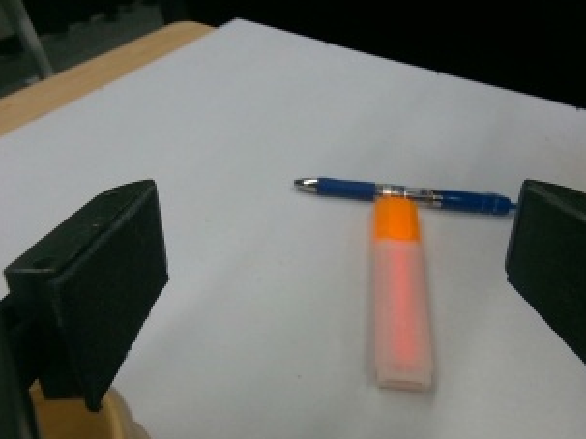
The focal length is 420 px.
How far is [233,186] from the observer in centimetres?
29.4

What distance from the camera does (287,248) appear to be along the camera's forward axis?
0.25 m

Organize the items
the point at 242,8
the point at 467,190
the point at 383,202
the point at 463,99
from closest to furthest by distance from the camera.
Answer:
the point at 383,202 → the point at 467,190 → the point at 463,99 → the point at 242,8

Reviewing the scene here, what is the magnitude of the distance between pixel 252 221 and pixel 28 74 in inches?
77.46

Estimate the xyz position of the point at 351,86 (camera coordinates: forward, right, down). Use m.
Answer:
(0.388, 0.054, -0.124)

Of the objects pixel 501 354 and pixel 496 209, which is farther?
pixel 496 209

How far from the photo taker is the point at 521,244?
0.09 m

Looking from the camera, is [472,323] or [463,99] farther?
[463,99]

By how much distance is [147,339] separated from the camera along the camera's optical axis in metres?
0.21

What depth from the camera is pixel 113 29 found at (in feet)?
6.89

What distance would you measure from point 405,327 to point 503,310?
58mm

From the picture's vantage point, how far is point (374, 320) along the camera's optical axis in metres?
0.22

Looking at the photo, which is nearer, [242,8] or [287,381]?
[287,381]

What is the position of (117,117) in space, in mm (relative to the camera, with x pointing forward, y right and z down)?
(359, -149, -87)

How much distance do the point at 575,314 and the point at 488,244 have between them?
0.18m

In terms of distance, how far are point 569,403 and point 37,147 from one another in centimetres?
38.1

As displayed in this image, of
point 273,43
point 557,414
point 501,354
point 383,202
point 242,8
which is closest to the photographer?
point 557,414

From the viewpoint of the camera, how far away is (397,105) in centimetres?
36.3

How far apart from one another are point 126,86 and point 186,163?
14.1cm

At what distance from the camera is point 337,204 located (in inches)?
10.98

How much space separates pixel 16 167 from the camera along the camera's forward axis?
0.31m

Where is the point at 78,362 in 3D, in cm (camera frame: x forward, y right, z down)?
(6.8, -3.5, 2.3)

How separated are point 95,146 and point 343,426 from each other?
274 millimetres
